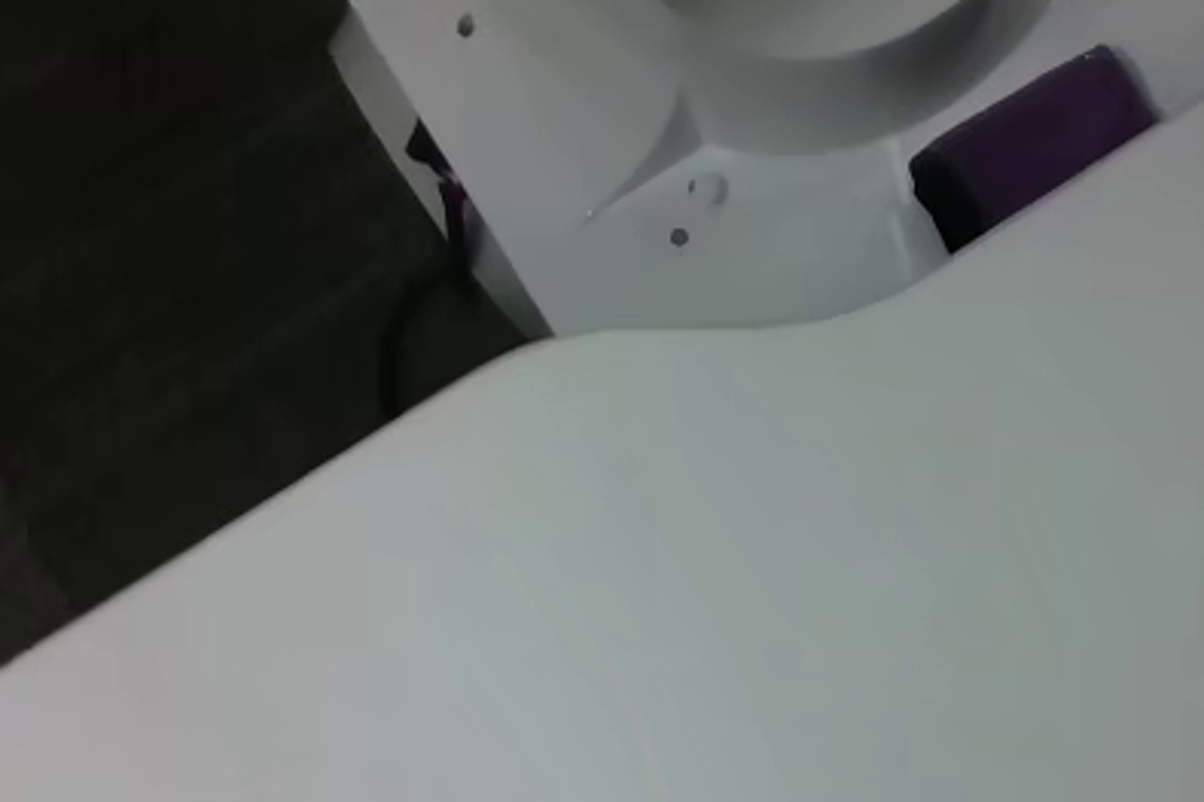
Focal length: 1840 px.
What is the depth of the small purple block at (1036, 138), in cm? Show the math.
Real size ≈ 10.1 cm
Opposite edges: (926, 207), (1136, 77)
Size in the image = √((1136 − 926)² + (207 − 77)²) = 247 px
Distance from the camera = focal length × real size ÷ size in the image = 1840 × 10.1 ÷ 247 = 75.2 cm
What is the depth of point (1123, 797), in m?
0.258
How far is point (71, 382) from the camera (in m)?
1.102
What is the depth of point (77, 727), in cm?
27.6
